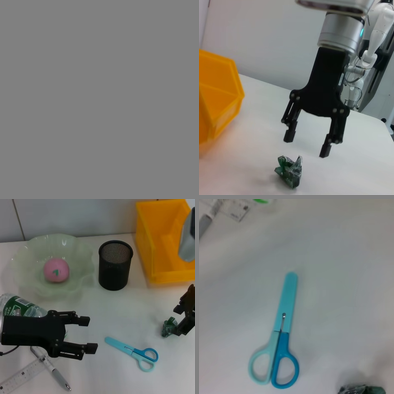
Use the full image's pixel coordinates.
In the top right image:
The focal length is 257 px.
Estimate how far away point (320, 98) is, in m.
0.362
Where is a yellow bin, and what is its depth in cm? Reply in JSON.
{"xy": [199, 102], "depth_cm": 35.6}
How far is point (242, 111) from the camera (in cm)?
56.4
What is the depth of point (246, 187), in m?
0.357
